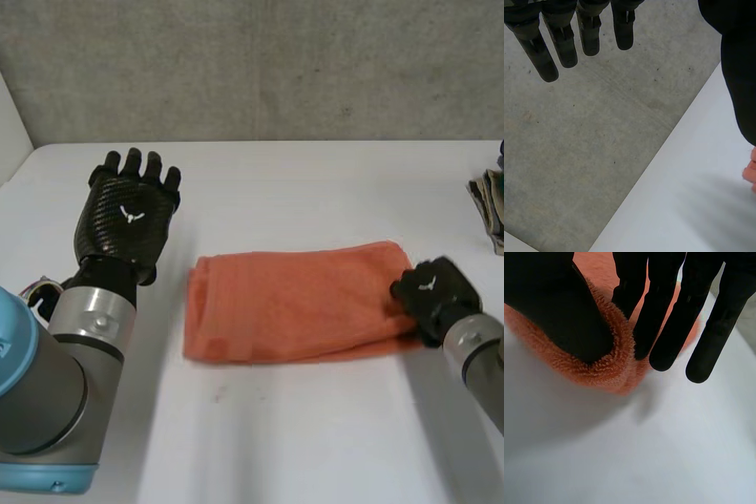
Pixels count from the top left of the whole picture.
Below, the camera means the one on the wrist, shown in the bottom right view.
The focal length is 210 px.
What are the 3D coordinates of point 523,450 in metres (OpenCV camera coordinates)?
(-0.052, 0.036, 0.102)

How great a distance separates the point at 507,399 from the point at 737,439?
250mm

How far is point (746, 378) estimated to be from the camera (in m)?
0.404

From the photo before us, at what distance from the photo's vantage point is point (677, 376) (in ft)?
0.755

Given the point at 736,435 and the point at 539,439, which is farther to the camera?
the point at 736,435

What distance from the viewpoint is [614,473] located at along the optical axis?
4.97 inches

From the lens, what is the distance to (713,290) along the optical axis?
605 millimetres

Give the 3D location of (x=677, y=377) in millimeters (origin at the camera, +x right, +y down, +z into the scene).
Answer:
(53, -1, 229)

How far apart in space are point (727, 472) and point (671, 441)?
81 millimetres

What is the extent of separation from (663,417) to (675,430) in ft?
0.050

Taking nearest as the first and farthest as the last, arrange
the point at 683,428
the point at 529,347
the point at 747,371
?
the point at 529,347
the point at 683,428
the point at 747,371

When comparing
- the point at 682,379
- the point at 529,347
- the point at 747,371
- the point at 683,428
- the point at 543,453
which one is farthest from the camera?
the point at 747,371

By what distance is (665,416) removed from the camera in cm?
18.3

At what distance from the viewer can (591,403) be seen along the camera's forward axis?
0.141 meters

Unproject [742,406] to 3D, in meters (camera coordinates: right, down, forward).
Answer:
(0.173, 0.043, 0.313)

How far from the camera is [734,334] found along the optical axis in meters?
0.540

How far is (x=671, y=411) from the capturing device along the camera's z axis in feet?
0.631

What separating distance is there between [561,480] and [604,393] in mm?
63

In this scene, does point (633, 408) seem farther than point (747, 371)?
No

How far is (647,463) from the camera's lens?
145mm

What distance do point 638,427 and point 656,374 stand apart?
0.223 ft

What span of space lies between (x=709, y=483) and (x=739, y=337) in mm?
518
